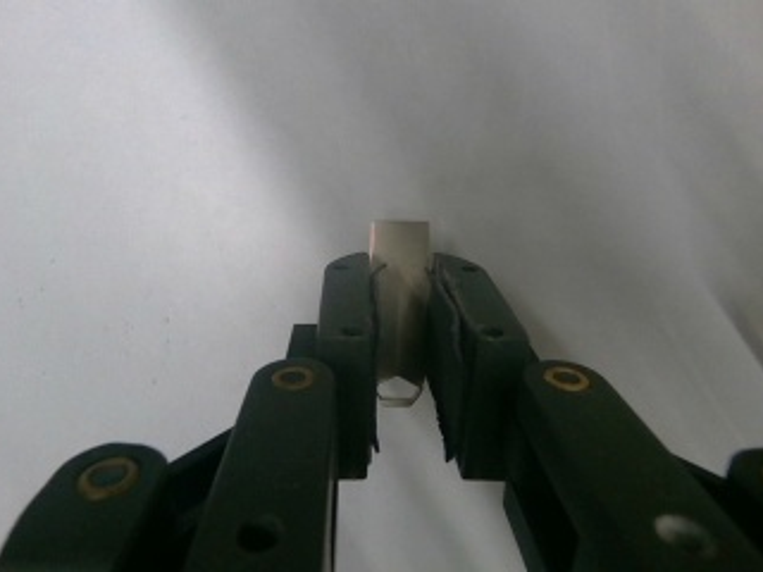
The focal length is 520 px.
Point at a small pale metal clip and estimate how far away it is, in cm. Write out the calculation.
Position in the image: (401, 287)
Edges: (400, 220), (400, 406)
Apparent span = 406 - 220 = 186 px
Real span: about 3.7 cm
Distance from the camera = focal length * real span / apparent span = 520 * 3.7 / 186 = 10.3 cm
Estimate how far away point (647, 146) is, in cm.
12.9
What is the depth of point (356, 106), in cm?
13.2
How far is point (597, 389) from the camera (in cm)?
7.0
